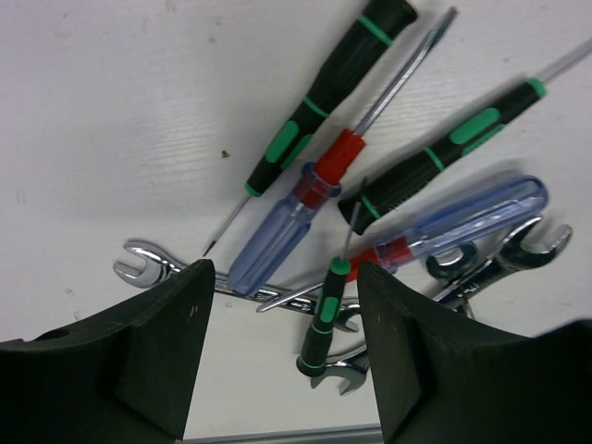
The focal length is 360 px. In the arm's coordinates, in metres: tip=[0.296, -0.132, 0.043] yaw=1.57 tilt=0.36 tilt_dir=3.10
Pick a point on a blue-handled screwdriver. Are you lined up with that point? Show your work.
Blue-handled screwdriver: pixel (282, 236)
Going straight down, the gripper lands at: (285, 234)
Gap right in the image ≈ -0.002 m
Gap up in the image ≈ -0.001 m
Image right, in the arm's axes = (cos(yaw), sin(yaw)) = (cos(1.57), sin(1.57)) = (0.001, 1.000)
Image up, in the arm's axes = (-sin(yaw), cos(yaw)) = (-1.000, 0.001)
Move = gap right · image right + gap up · image up = -0.002 · (0.001, 1.000) + (-0.001) · (-1.000, 0.001) = (0.001, -0.002) m
Goal = tip + move = (0.296, -0.132) + (0.001, -0.002) = (0.297, -0.134) m
Distance to move = √(0.001² + (-0.002)²) = 0.002 m
Lined up (within 0.02 m)? 0.002 < 0.02, so yes
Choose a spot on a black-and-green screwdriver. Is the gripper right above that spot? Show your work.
Black-and-green screwdriver: pixel (324, 319)
Going straight down, the gripper lands at: (285, 234)
Gap right in the image ≈ 0.020 m
Gap up in the image ≈ -0.052 m
Image right, in the arm's axes = (cos(yaw), sin(yaw)) = (cos(1.57), sin(1.57)) = (0.001, 1.000)
Image up, in the arm's axes = (-sin(yaw), cos(yaw)) = (-1.000, 0.001)
Move = gap right · image right + gap up · image up = 0.020 · (0.001, 1.000) + (-0.052) · (-1.000, 0.001) = (0.052, 0.020) m
Goal = tip + move = (0.296, -0.132) + (0.052, 0.020) = (0.348, -0.112) m
Distance to move = √(0.052² + 0.020²) = 0.056 m
Lined up (within 0.02 m)? 0.056 ≥ 0.02, so no
